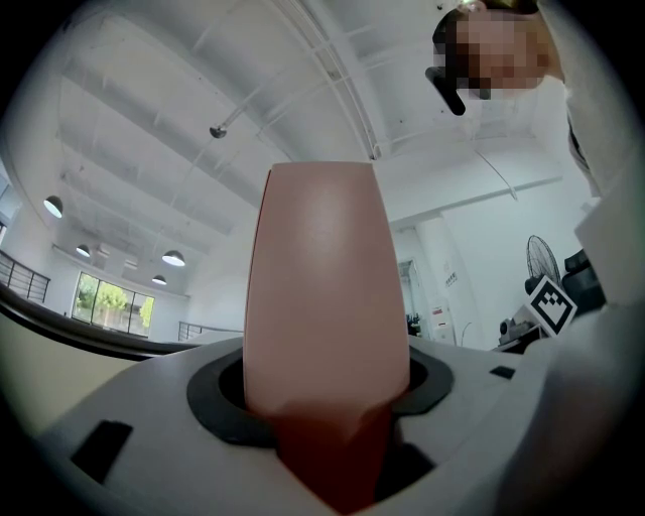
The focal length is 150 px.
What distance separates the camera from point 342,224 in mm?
78

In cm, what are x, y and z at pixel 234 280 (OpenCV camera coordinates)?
(-194.1, 50.1, 304.5)

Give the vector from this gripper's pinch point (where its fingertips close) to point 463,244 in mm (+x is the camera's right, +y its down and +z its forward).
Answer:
(1408, -190, 1105)

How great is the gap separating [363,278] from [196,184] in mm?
3714

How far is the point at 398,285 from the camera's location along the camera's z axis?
2.54 inches

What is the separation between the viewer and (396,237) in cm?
339.7

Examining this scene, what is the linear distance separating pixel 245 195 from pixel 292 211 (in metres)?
3.471

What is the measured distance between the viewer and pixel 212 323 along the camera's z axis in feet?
10.285

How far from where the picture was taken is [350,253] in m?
0.073

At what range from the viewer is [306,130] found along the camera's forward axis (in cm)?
187.3

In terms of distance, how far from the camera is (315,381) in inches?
2.21

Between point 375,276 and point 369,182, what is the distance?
0.057 m

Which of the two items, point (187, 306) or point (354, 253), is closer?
point (354, 253)

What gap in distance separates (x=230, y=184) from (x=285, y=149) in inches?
54.07

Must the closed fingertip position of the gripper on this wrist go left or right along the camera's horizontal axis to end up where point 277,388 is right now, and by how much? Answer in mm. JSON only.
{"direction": "left", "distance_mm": 28}

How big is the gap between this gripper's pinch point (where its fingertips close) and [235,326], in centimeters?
341.4

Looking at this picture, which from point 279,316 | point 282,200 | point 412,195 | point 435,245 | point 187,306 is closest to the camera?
point 279,316

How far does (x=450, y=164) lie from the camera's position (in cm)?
146.6

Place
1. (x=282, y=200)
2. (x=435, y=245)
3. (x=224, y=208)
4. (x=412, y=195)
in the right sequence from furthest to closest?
(x=224, y=208) > (x=435, y=245) > (x=412, y=195) > (x=282, y=200)

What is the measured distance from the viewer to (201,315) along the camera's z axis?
11.612 ft

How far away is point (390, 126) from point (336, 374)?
271.6cm

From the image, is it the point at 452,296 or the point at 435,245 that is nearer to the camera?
the point at 452,296

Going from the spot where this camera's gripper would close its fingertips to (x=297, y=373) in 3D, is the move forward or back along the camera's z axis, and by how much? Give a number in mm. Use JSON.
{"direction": "back", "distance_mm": 54}

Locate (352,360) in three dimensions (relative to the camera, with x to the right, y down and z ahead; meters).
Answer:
(0.012, 0.044, 0.057)

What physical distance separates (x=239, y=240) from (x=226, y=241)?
29.06 inches

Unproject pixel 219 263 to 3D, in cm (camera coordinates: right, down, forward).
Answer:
(-278.2, 15.3, 362.7)

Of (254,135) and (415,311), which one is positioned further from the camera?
(415,311)
